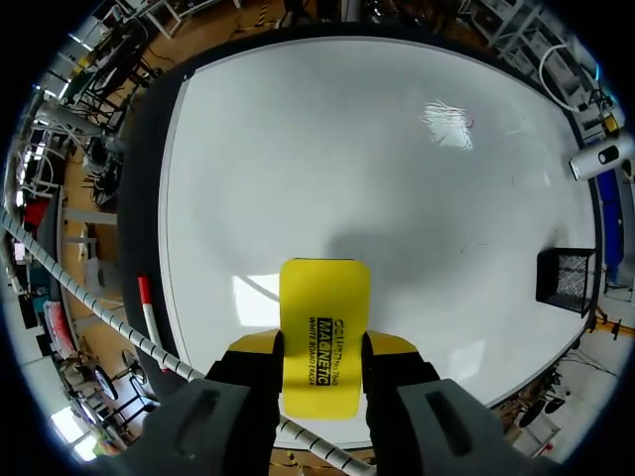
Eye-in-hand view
<question>What's the camera depth reading for the eraser at (324,308)? (in cm)</question>
<answer>9.9 cm</answer>
<question>Find the distance between the surface at (382,183) and the camera. (in cm)</question>
<answer>18.8 cm</answer>
<question>Camera distance of the surface at (361,83)? (in cm)</question>
<answer>19.0 cm</answer>
<question>In terms of distance from the camera, does the surface at (391,262) exceed the surface at (332,342)?</question>
<answer>Yep</answer>
<question>Is the surface at (471,159) or the surface at (321,337) the nearer one?</question>
<answer>The surface at (321,337)</answer>
<question>How far does the surface at (404,350) lie from the point of view of this shot? (in cm)</question>
<answer>7.7 cm</answer>
<question>Straight-line distance, the surface at (471,159) to the eraser at (324,308)? (in cm)</question>
<answer>22.9 cm</answer>
